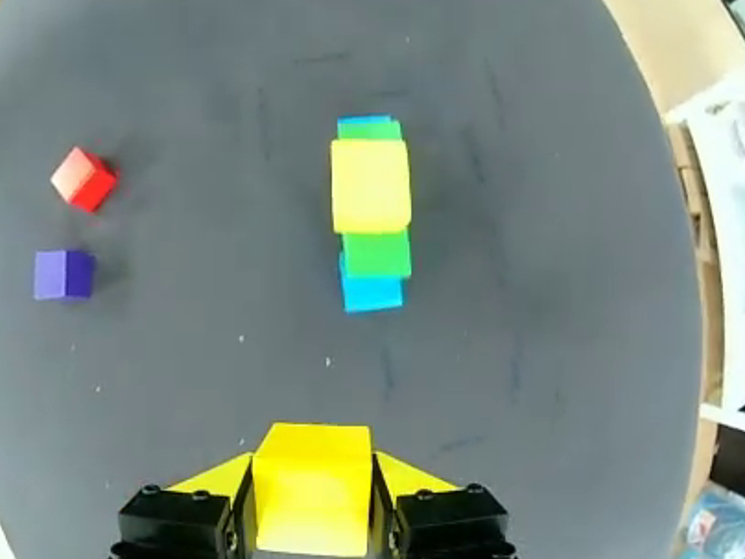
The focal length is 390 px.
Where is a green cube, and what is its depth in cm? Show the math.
Location: (371, 255)
Opposite edges: (345, 258), (409, 254)
Apparent span = √((409 − 345)² + (258 − 254)²) = 64 px
Real span ≈ 2.9 cm
Depth = focal length × real span / apparent span = 390 × 2.9 / 64 = 17.7 cm
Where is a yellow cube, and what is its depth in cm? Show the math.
Location: (371, 168)
Opposite edges: (332, 187), (408, 187)
Apparent span = 408 − 332 = 76 px
Real span ≈ 2.9 cm
Depth = focal length × real span / apparent span = 390 × 2.9 / 76 = 14.9 cm
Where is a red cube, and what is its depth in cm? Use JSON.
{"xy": [83, 181], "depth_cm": 20.3}
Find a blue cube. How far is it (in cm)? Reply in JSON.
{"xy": [366, 294], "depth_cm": 20.2}
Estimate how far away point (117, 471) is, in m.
0.238
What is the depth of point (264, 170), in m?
0.229
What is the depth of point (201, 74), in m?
0.228
